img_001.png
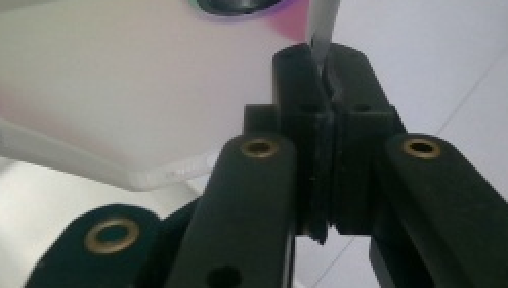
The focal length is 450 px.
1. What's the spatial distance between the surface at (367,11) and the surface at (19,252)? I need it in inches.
Roughly 13.3 in
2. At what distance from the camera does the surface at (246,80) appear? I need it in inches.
Roughly 6.3 in
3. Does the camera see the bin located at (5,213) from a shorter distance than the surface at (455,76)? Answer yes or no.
Yes
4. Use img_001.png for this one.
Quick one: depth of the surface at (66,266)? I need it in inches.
Roughly 2.4 in
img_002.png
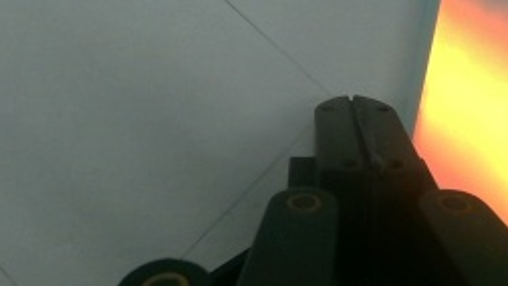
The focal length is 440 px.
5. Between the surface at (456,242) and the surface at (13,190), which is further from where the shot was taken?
The surface at (13,190)
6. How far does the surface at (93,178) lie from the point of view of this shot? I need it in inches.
Roughly 4.9 in
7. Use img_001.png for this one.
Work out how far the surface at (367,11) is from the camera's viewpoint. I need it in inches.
Roughly 16.0 in
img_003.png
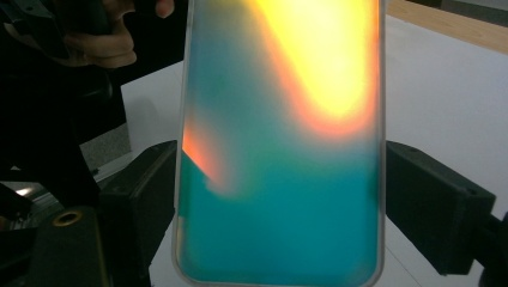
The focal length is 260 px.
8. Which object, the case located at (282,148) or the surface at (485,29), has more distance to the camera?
The surface at (485,29)
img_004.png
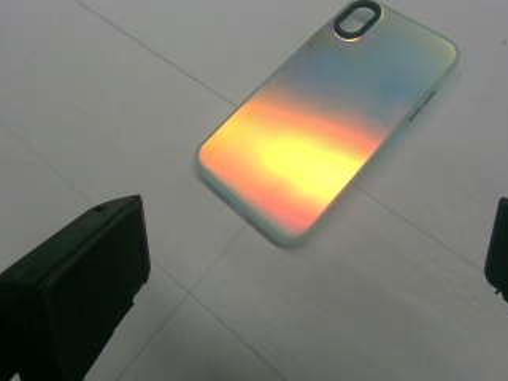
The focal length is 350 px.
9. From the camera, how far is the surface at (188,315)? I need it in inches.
Roughly 6.6 in
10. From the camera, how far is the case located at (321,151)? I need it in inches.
Roughly 7.2 in
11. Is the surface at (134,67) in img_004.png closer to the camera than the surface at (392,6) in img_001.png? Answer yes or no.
Yes
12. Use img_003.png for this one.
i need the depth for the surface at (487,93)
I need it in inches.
Roughly 11.9 in
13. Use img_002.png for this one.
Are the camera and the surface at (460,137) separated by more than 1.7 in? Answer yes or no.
Yes
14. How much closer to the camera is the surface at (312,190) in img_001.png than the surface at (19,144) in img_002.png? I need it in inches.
1.5 in
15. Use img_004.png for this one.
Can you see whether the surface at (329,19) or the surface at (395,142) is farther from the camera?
The surface at (329,19)
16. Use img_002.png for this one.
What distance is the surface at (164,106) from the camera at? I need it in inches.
Roughly 4.7 in
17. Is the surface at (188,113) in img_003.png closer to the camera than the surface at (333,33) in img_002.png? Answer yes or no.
Yes
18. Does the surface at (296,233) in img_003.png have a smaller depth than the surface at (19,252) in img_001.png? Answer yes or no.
Yes
